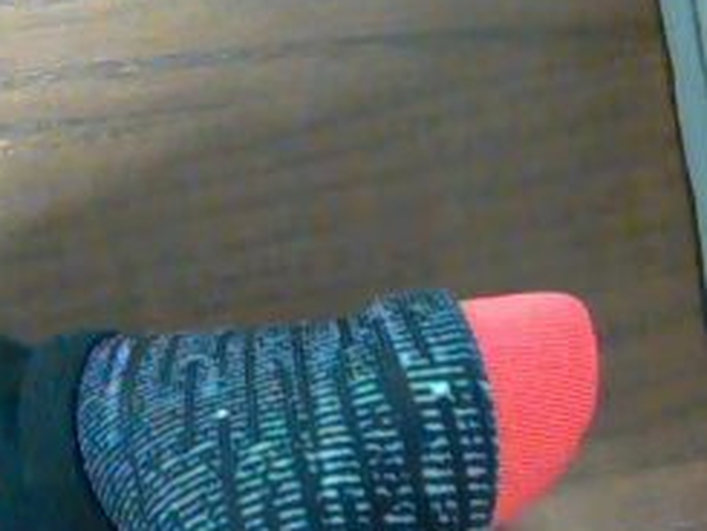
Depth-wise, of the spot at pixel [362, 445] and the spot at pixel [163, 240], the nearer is the spot at pixel [362, 445].
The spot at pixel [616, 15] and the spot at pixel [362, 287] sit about 7 cm from each other.
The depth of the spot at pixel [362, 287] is 17 cm.
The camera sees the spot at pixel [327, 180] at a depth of 17 cm.
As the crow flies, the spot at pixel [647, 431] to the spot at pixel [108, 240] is 10 cm.
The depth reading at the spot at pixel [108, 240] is 17 cm.
